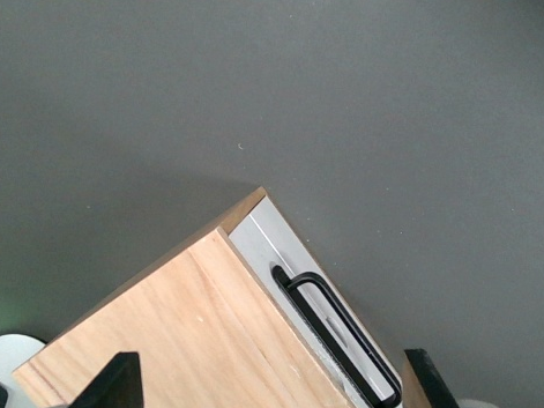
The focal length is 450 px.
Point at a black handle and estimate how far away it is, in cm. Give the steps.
Pixel: (289, 286)
Endpoints: (296, 275), (395, 406)
Apparent size = √((395 − 296)² + (406 − 275)²) = 164 px
Physical size ≈ 16.6 cm
Distance from the camera = focal length × physical size ÷ apparent size = 450 × 16.6 ÷ 164 = 45.5 cm
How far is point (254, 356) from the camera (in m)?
0.387
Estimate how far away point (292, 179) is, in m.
0.567
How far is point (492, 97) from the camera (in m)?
0.522
